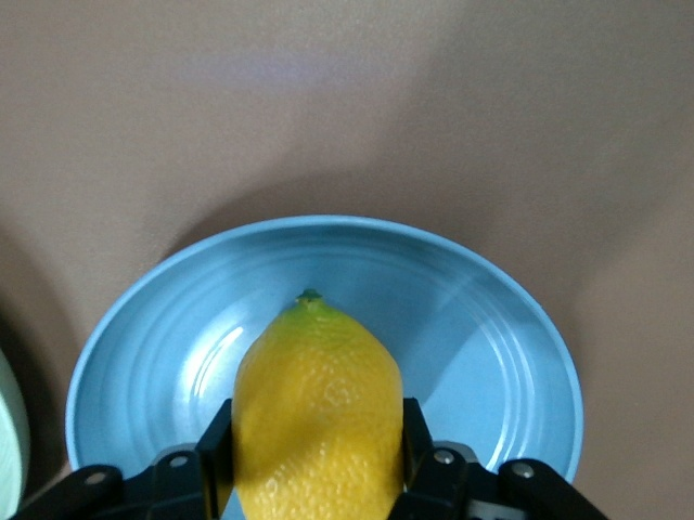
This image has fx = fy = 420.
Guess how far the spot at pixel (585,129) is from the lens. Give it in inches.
~5.6in
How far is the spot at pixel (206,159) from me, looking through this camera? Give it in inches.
~5.7in
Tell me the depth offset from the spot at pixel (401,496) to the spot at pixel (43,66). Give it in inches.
~1.7in
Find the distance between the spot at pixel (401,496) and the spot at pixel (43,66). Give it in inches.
~6.5in
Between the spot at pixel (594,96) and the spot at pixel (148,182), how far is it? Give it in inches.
~6.1in
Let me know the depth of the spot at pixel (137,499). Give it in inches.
~4.1in
